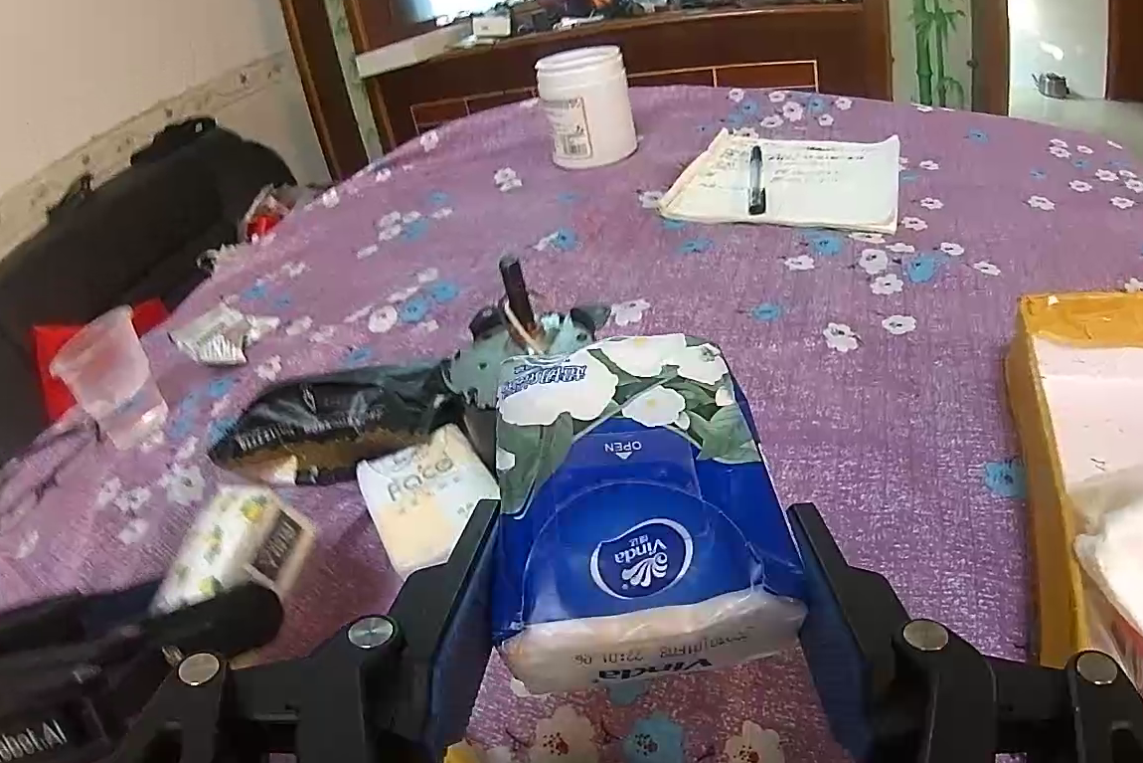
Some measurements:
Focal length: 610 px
Using a heat-style depth colormap where near is light and far is dark, would the blue Vinda tissue pack at (648, 553) or the white jar at (581, 87) be the darker patch? Answer the white jar at (581, 87) or the blue Vinda tissue pack at (648, 553).
=> the white jar
If the white jar at (581, 87) were picked up and set down right beside the blue Vinda tissue pack at (648, 553), would it have moved mostly toward the camera or away from the camera?
=> toward the camera
